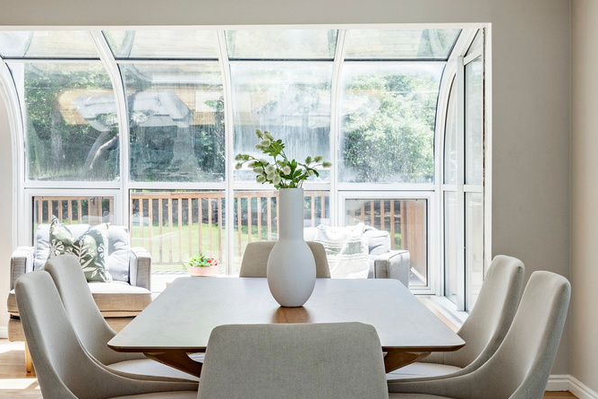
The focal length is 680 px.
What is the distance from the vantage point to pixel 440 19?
151 inches

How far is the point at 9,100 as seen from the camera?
17.4 ft

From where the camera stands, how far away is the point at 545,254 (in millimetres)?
3858

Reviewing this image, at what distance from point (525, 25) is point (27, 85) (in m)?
3.86

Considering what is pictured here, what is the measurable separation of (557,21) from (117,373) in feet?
9.85

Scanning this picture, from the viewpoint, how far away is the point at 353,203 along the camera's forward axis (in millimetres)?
5826

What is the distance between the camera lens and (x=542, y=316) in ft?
6.68

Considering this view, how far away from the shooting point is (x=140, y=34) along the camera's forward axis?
203 inches

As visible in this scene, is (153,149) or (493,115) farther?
(153,149)

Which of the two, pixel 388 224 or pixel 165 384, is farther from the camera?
pixel 388 224

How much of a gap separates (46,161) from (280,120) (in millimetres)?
1955

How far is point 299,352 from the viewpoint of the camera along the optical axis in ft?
4.65

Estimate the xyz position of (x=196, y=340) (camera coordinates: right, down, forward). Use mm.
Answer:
(-283, 388, 1904)

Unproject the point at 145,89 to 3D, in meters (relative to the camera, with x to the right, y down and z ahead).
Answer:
(-1.25, -0.90, 5.57)

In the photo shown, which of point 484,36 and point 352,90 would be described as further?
point 352,90

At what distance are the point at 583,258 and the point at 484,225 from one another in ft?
1.86

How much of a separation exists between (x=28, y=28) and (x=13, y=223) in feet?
6.53

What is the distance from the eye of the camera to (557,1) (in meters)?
3.82

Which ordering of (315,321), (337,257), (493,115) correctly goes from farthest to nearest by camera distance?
(337,257) > (493,115) > (315,321)

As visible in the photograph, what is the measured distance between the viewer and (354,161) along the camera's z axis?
5787 millimetres

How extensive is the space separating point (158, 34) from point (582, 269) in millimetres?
3394

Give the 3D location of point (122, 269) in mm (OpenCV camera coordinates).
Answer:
(-1301, 513, 5061)

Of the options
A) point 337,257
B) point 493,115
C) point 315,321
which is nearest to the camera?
point 315,321
